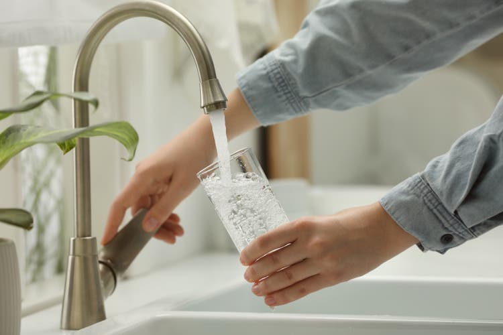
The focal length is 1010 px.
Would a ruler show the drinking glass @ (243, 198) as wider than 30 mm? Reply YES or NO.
YES.
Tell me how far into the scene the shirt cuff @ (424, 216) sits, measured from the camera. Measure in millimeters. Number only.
1057
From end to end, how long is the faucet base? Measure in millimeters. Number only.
104
